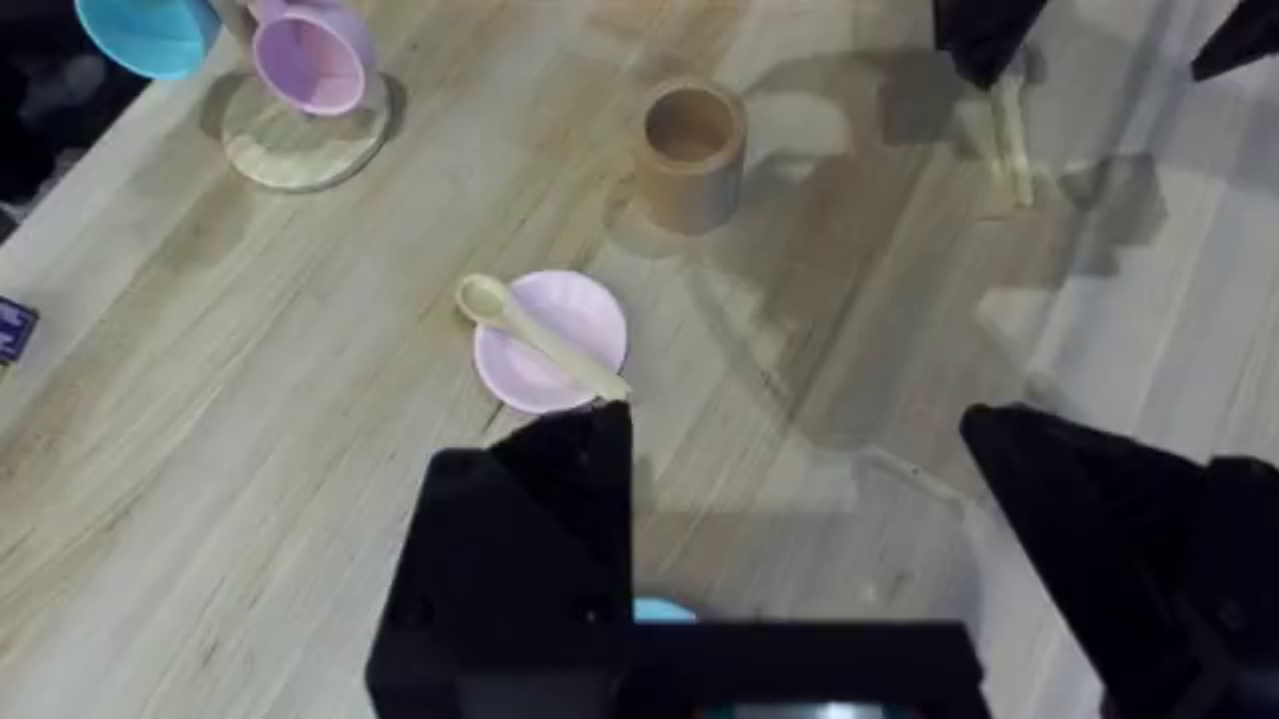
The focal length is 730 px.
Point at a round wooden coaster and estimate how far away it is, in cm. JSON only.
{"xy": [294, 150], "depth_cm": 42.6}
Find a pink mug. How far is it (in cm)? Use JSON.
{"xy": [312, 40], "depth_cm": 37.4}
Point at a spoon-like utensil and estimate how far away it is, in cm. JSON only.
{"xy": [486, 300], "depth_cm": 38.2}
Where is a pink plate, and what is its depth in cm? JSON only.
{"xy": [570, 302], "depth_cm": 38.6}
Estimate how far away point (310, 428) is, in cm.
37.8
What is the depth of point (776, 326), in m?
0.382
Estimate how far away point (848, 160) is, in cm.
41.3
